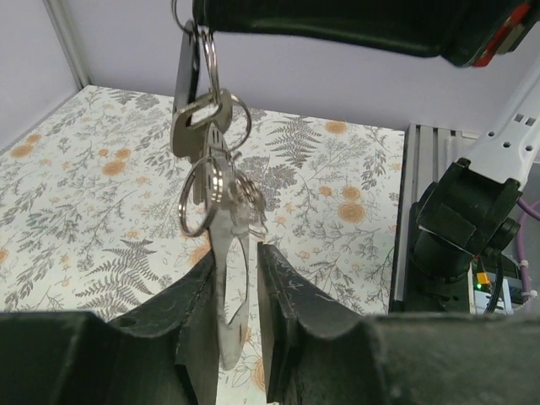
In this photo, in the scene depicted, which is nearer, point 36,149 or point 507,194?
point 507,194

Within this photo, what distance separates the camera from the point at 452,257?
419mm

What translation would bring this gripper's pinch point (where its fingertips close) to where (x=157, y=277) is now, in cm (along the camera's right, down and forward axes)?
(-13.4, 7.7, 31.3)

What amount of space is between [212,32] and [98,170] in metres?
0.585

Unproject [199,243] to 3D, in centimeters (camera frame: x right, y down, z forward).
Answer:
(-9.9, 5.7, 50.1)

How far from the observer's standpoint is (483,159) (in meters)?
0.371

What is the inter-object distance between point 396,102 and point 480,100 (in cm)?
13.3

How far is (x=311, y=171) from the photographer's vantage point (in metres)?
0.604

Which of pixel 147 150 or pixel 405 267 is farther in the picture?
pixel 147 150

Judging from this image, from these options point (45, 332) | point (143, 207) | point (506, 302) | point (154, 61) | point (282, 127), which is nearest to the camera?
point (45, 332)

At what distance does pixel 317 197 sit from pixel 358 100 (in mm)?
246

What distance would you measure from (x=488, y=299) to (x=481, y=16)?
423 millimetres

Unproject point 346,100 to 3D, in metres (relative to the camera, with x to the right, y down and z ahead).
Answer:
(0.144, -0.193, 0.703)

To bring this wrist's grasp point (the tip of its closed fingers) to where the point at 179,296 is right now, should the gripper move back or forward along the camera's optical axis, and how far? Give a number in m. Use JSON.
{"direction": "back", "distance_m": 0.062}

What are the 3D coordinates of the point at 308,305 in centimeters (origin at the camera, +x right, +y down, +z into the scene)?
(0.9, 2.3, 8.2)

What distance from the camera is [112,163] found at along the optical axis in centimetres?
62.3

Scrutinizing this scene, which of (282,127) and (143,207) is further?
(282,127)

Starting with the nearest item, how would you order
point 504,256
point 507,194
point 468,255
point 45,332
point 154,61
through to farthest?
1. point 45,332
2. point 507,194
3. point 468,255
4. point 504,256
5. point 154,61

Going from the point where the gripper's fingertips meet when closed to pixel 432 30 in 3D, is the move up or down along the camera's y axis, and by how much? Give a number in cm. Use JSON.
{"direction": "up", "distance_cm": 7.4}

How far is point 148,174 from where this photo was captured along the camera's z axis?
1.971 ft

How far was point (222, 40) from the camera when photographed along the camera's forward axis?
0.685 m

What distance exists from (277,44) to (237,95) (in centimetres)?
14.1

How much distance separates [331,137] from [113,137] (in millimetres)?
411

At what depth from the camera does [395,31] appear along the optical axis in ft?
0.377

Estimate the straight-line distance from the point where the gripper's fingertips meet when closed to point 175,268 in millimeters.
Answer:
347

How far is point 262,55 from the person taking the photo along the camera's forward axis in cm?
68.4

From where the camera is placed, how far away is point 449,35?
0.387ft
